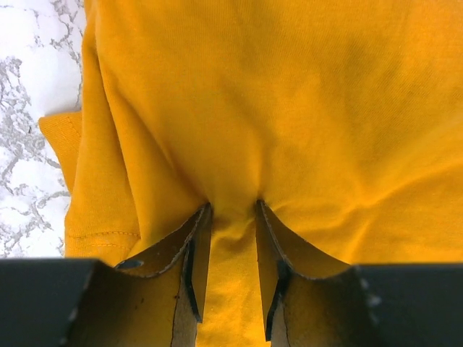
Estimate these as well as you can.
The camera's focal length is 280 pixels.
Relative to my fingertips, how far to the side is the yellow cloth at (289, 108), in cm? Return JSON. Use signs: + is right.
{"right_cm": 2.6}

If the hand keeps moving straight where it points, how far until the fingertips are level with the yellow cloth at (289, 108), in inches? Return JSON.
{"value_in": 0.9}

